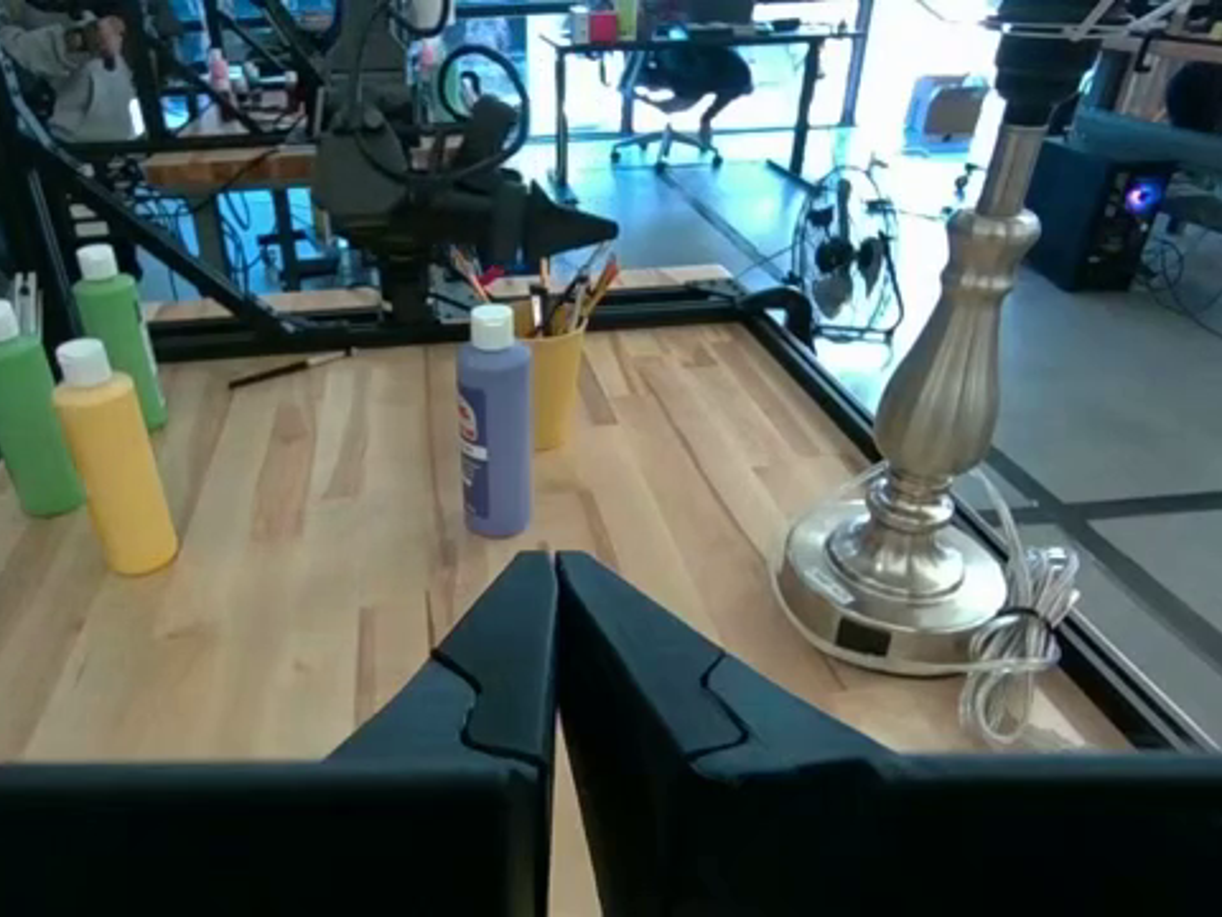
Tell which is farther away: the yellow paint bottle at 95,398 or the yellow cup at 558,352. yellow cup
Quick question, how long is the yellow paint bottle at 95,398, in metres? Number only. 0.163
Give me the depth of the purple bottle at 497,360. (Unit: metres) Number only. 0.527
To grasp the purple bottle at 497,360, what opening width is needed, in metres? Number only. 0.046
